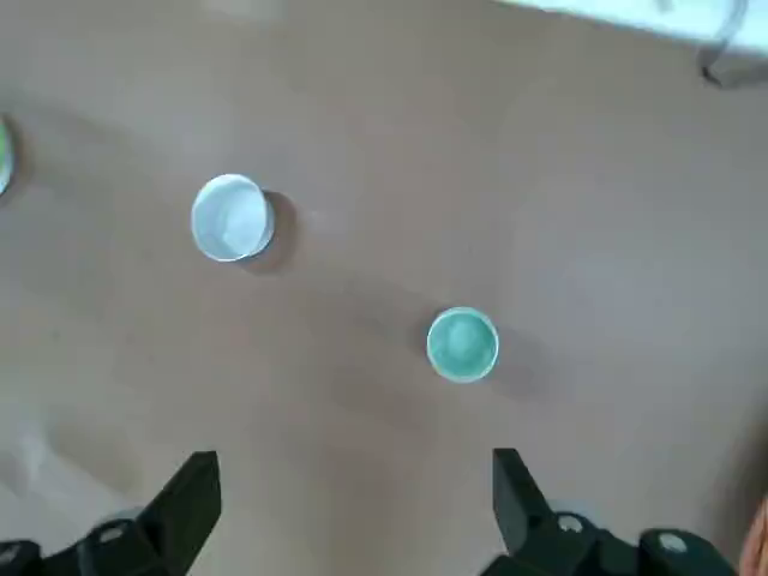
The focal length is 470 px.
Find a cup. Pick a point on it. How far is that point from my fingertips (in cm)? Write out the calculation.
Where the fingertips would meet: at (359, 452), depth ≈ 15.6 cm
Cup: at (462, 343), depth ≈ 55.8 cm
Forward = object depth − fingertip depth = 55.8 − 15.6 = 40.2 cm
Right of the fingertips ≈ 10.1 cm
Down from the fingertips ≈ 1.0 cm
Total distance = √(forward² + right² + down²) = √(40.2² + 10.1² + 1.0²) = 41.5 cm
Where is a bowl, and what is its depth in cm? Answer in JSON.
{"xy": [231, 216], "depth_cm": 66.9}
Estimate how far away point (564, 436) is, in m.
0.538
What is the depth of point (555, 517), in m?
0.100
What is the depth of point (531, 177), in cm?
56.1
